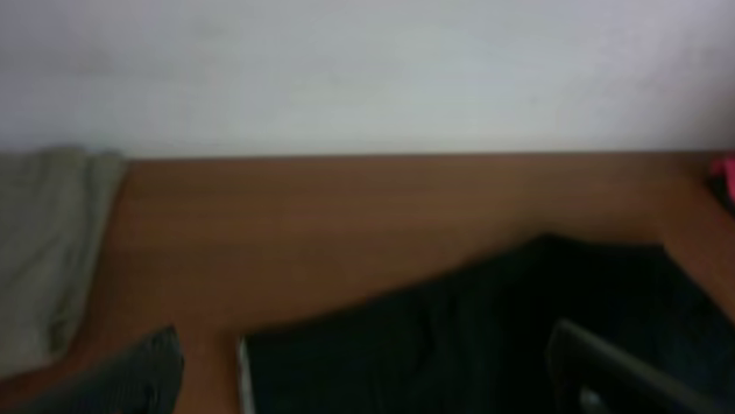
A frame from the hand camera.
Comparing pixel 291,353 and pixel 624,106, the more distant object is pixel 624,106.
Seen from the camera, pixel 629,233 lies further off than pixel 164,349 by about 45.2 centimetres.
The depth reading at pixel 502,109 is 57.1 centimetres.
